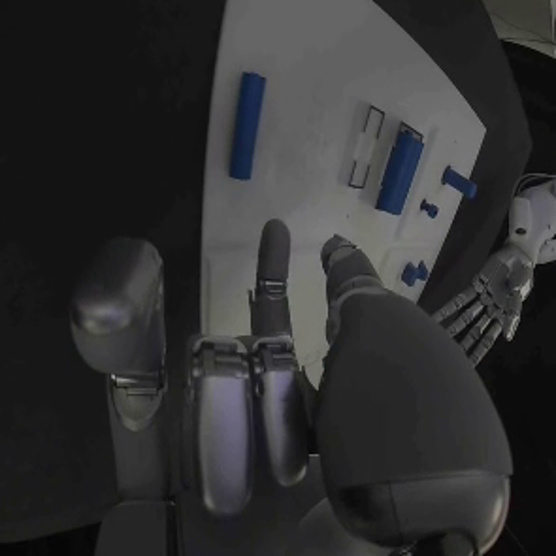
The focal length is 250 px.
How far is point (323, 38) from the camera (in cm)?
13.3
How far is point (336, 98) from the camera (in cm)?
16.3
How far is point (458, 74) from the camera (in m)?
0.218
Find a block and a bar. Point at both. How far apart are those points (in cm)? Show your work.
Block: at (400, 168), depth ≈ 20.0 cm
Bar: at (249, 121), depth ≈ 12.6 cm
Difference in the image plane ≈ 11.6 cm
Depth difference = 20.0 - 12.6 = 7.4 cm
Distance = √(difference in the image plane² + depth difference²) = √(11.6² + 7.4²) = 13.8 cm
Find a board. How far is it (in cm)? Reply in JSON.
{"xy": [311, 49], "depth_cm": 13.4}
